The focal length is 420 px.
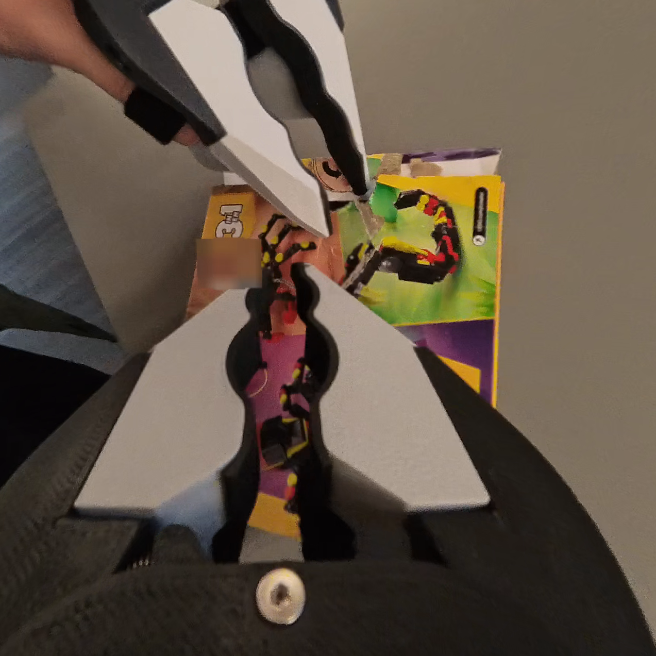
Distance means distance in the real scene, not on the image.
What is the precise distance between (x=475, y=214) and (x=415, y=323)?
59mm

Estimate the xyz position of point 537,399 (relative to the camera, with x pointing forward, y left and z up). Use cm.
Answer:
(20.2, -9.4, -3.2)

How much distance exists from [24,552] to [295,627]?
0.04 metres

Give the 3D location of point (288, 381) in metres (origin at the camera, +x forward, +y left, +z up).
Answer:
(0.180, 0.018, -0.023)

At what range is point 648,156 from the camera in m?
0.22

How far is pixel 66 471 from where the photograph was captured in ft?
0.22

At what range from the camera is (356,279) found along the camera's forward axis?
183mm

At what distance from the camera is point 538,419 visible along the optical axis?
0.20 meters

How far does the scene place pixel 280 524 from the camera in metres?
0.19

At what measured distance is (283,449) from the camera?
0.588 ft

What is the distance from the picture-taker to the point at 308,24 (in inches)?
5.90

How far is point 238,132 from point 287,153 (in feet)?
0.07

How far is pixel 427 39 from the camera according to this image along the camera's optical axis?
0.26 m

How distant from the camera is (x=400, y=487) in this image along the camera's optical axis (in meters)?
0.07

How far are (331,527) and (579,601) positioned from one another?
5.91 inches

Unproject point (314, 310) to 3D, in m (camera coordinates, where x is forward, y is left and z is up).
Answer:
(0.109, 0.004, 0.005)
